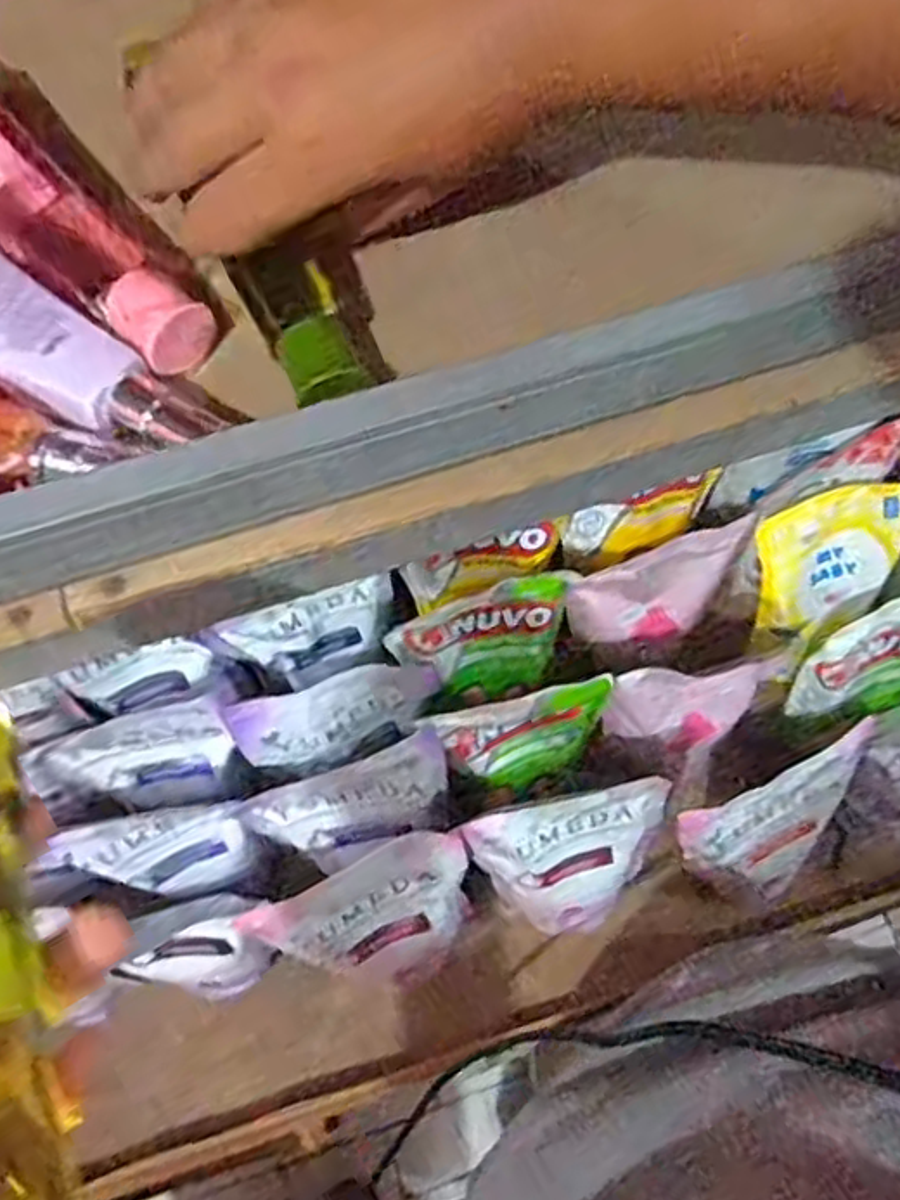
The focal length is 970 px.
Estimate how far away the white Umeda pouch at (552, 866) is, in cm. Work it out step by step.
Endpoints: (462, 836), (670, 788)
Real size ~ 14.7 cm
Size in pixels = sqrt((670 - 462)**2 + (836 - 788)**2) = 213 px
Depth = focal length * real size / size in pixels = 970 * 14.7 / 213 = 66.9 cm
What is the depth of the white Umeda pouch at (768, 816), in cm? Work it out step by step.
Endpoints: (677, 834), (874, 731)
Real size ~ 15.1 cm
Size in pixels = sqrt((874 - 677)**2 + (834 - 731)**2) = 222 px
Depth = focal length * real size / size in pixels = 970 * 15.1 / 222 = 66.0 cm
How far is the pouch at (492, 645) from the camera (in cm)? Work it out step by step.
Endpoints: (388, 652), (576, 577)
Real size ~ 14.0 cm
Size in pixels = sqrt((576 - 388)**2 + (652 - 577)**2) = 202 px
Depth = focal length * real size / size in pixels = 970 * 14.0 / 202 = 67.2 cm
